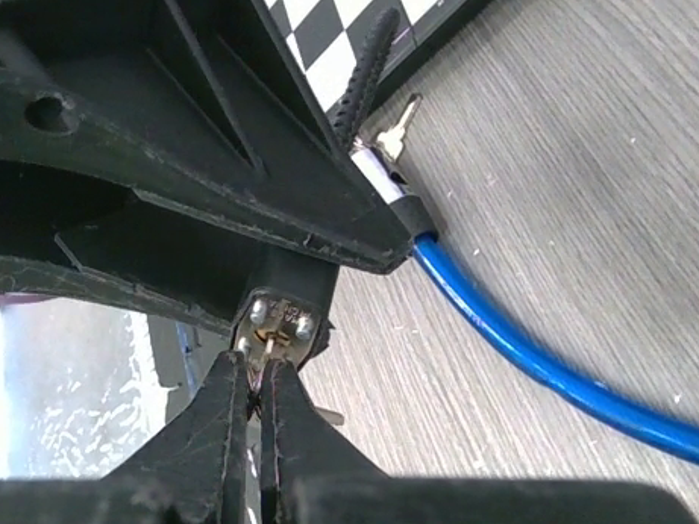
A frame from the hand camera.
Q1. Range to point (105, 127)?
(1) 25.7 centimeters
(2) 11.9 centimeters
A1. 2

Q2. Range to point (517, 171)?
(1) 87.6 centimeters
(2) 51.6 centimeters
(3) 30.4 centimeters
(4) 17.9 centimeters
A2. 3

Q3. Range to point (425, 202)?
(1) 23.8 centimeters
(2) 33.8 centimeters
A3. 2

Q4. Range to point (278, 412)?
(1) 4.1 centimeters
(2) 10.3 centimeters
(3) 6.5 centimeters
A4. 2

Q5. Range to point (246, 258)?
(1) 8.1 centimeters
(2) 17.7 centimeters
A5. 2

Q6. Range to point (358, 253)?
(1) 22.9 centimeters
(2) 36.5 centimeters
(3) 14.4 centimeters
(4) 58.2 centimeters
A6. 3

